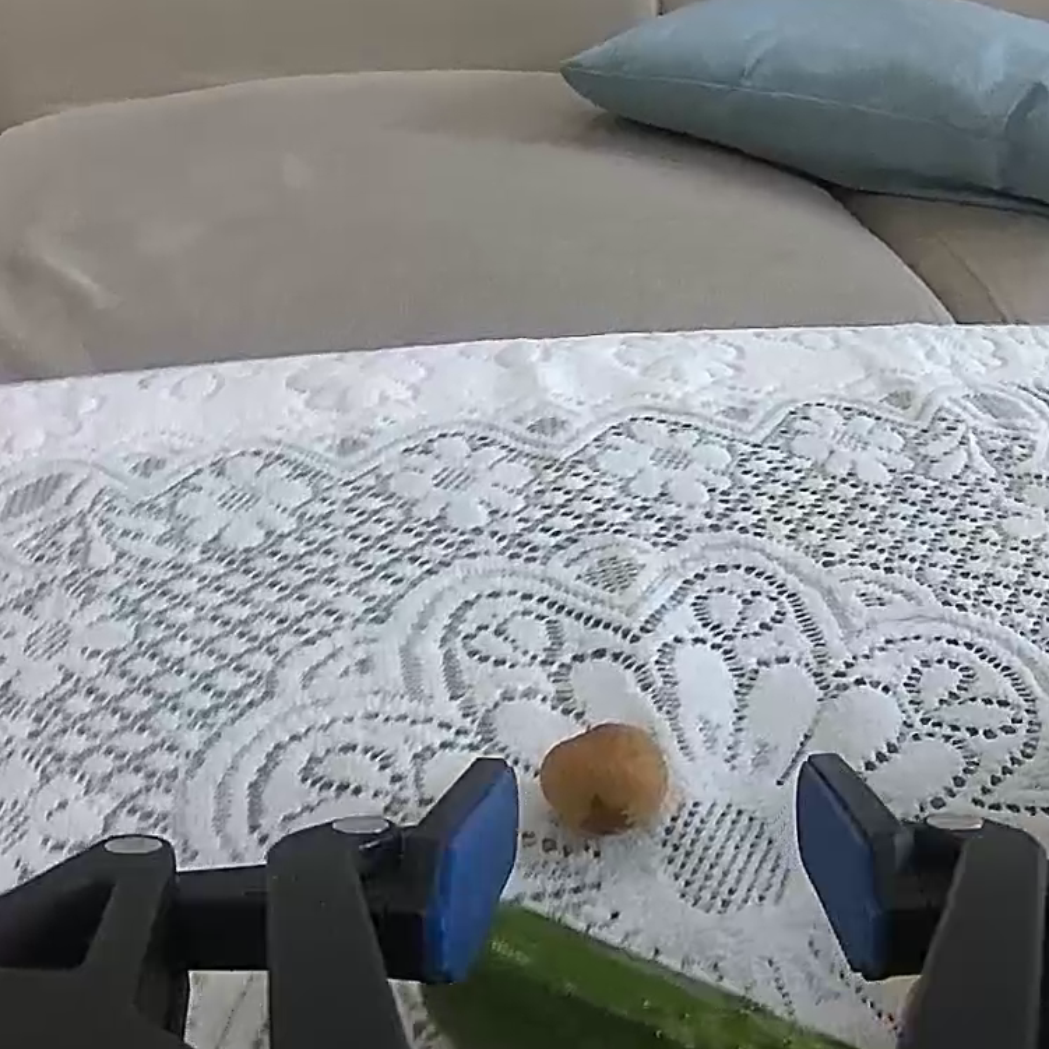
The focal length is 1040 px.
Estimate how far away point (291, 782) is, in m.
0.240
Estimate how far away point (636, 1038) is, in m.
0.159
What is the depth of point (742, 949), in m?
0.213
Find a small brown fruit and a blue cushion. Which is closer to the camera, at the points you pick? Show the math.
Small brown fruit: pixel (606, 781), depth ~ 22.7 cm
Blue cushion: pixel (910, 94), depth ~ 64.9 cm
Depths: 22.7 < 64.9
Closer: small brown fruit
